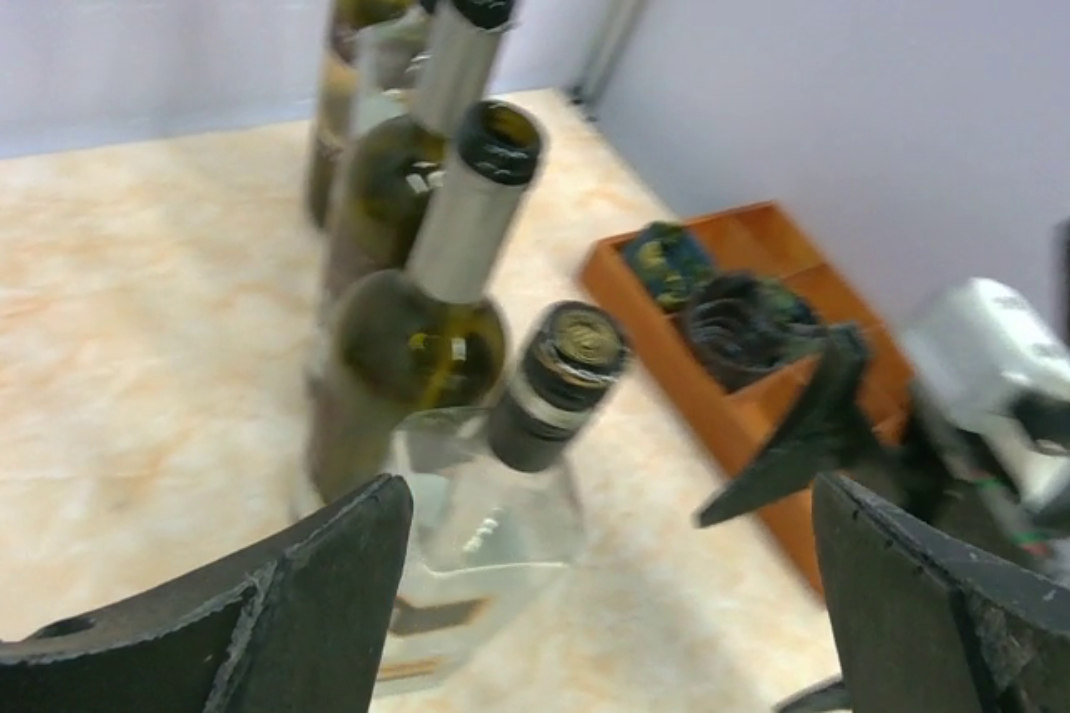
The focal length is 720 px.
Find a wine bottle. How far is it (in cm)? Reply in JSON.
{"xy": [417, 340], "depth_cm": 27.1}
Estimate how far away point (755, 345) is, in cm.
60.5
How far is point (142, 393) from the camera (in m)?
0.42
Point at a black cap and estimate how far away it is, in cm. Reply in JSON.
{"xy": [500, 134], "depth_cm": 21.8}
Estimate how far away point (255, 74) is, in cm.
56.7
